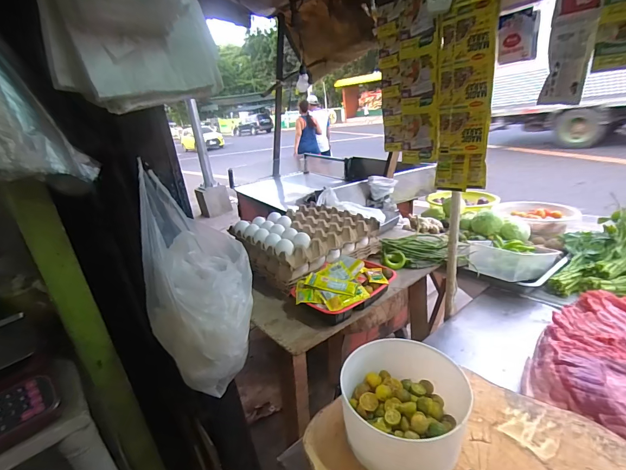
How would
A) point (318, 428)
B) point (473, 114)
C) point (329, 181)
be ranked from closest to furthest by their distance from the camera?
point (318, 428) < point (473, 114) < point (329, 181)

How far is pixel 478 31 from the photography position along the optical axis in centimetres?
59.1

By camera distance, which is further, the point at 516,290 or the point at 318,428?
the point at 516,290

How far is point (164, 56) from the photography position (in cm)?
58.3

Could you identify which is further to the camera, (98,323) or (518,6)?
(98,323)

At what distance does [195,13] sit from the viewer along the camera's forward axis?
1.967ft

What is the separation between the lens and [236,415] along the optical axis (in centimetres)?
100.1

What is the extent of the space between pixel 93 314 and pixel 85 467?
1.012 feet

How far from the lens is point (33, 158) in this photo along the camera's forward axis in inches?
21.60

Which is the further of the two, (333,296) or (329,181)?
(329,181)

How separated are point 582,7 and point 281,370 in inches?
36.16

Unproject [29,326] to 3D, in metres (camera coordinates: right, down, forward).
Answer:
(-0.718, 0.232, 0.828)

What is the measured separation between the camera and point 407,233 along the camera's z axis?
107.2 centimetres

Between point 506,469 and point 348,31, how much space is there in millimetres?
2154

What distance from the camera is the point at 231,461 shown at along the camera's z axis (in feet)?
3.23

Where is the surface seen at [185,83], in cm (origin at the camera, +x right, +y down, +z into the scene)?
(-22.8, -26.8, 59.7)

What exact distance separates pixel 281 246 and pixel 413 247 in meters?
0.37

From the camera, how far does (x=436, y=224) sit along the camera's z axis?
112.9 centimetres

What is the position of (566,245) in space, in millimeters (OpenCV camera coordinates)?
(775, 32, 1046)

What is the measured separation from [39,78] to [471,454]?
91.6cm

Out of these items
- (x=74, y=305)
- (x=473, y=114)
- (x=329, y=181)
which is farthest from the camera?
(x=329, y=181)

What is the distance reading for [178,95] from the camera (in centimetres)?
59.3

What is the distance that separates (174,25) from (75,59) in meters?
0.17
